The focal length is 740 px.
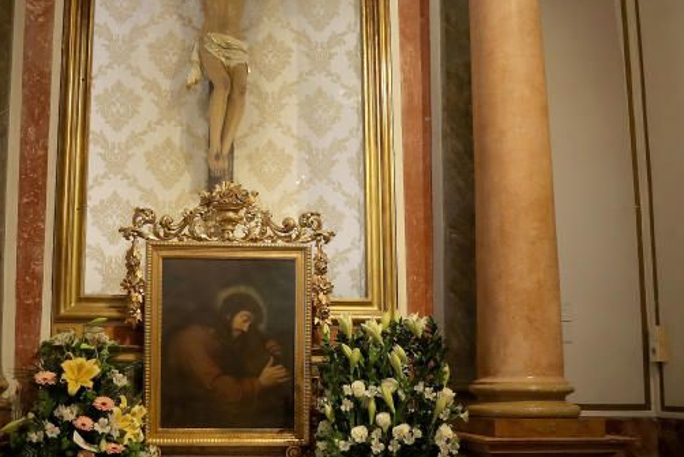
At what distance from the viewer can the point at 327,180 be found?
4935 millimetres

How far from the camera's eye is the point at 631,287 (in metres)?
5.04

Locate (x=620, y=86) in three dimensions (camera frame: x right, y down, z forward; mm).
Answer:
(1751, -887, 5305)

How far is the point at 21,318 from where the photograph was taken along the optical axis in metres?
4.17

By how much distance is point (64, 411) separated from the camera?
3.48 m

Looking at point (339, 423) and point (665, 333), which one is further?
point (665, 333)

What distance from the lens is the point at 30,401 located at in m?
4.04

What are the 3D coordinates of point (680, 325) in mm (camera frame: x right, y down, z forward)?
(1980, 601, 4798)

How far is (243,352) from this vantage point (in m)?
4.24

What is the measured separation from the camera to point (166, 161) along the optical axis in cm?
477

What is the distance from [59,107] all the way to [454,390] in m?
2.98

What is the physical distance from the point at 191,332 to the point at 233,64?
1.70 metres

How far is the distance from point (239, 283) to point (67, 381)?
1185 mm

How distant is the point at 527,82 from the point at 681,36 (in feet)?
3.88

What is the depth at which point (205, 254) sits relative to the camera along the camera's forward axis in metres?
4.30

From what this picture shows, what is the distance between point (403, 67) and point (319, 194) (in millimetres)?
996

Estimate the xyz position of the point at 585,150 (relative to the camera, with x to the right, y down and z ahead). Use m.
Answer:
(1.52, -0.47, 5.17)

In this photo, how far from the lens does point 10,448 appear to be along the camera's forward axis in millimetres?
3604

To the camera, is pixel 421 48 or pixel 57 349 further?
pixel 421 48

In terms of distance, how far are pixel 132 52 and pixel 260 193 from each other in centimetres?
126
